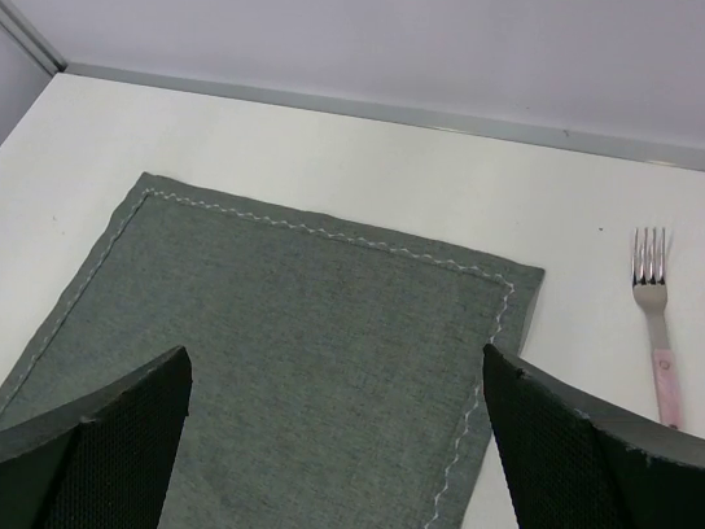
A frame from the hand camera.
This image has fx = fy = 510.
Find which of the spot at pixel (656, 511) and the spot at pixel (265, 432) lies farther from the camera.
the spot at pixel (265, 432)
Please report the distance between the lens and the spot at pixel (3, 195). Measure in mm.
685 millimetres
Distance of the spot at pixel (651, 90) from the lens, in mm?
438 millimetres
